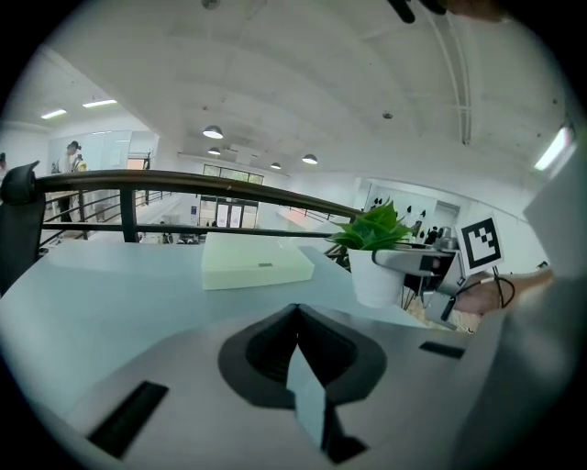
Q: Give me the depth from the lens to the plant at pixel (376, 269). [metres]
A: The distance between the lens and the plant at pixel (376, 269) is 0.18 meters.
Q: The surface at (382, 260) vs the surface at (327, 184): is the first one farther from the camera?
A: Nope
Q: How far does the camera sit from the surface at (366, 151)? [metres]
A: The depth at the surface at (366, 151) is 3.47 meters.
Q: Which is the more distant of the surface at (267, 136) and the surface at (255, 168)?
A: Of the surface at (267, 136) and the surface at (255, 168), the more remote from the camera is the surface at (255, 168).
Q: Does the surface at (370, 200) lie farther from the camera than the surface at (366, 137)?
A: Yep
